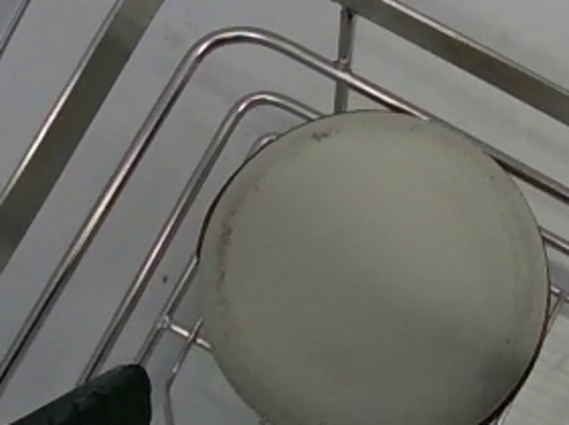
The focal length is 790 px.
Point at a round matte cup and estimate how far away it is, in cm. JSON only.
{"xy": [375, 284], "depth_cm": 14.1}
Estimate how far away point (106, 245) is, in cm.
25.5
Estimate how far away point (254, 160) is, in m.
0.15
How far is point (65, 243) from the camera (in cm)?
25.3
